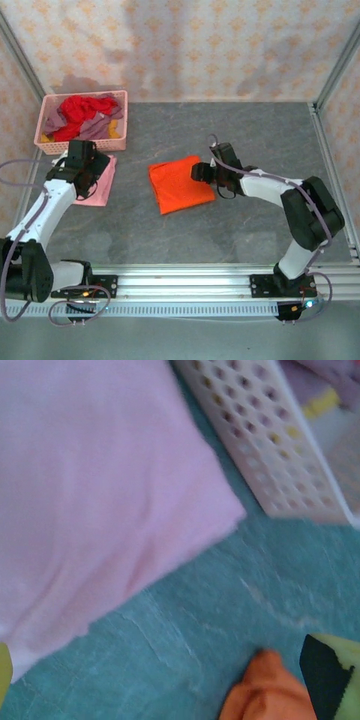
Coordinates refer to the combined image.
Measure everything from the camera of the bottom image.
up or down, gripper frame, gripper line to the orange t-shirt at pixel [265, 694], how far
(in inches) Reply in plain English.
The TCP, moving up or down in the tool frame to center on the orange t-shirt at pixel [265, 694], needs to go 6.2 inches down.
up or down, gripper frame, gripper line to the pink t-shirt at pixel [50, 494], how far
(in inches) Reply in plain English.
The TCP, moving up or down in the tool frame to center on the pink t-shirt at pixel [50, 494], needs to go 0.9 inches up.
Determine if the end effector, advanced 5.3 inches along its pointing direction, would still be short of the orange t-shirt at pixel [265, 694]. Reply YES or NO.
NO
